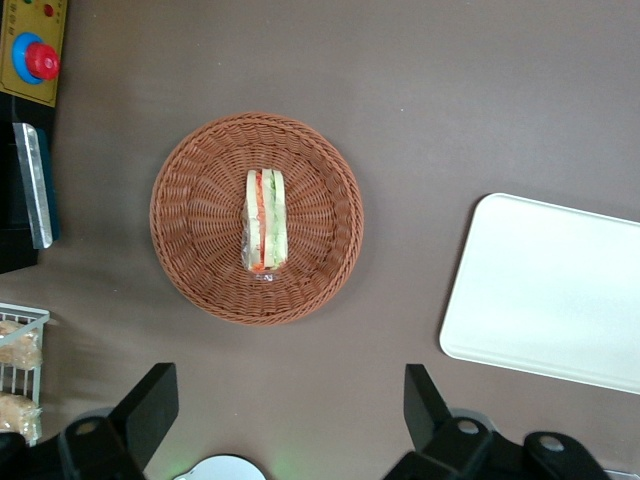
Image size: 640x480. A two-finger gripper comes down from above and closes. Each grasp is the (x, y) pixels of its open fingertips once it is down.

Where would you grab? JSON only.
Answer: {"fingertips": [[240, 220], [293, 217]]}

